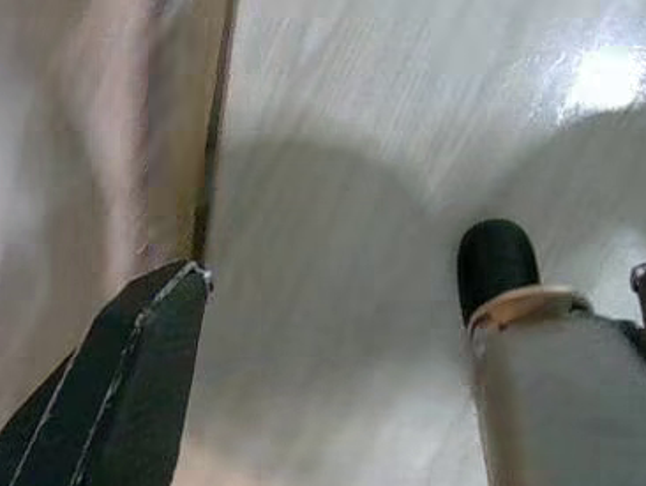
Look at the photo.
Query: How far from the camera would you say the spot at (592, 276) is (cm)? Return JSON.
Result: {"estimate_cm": 59.3}
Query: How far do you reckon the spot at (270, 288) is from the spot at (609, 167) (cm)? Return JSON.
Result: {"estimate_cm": 30.9}
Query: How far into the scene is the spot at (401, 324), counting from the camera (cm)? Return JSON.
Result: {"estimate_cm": 63.9}
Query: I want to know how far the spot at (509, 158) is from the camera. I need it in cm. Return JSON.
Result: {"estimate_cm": 59.6}
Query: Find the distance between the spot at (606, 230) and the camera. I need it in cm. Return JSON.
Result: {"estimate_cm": 58.7}
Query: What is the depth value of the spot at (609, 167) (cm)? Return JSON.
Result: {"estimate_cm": 58.3}
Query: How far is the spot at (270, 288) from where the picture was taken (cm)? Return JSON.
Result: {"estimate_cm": 63.9}
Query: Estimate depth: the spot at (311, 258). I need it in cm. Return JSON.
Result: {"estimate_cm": 63.3}
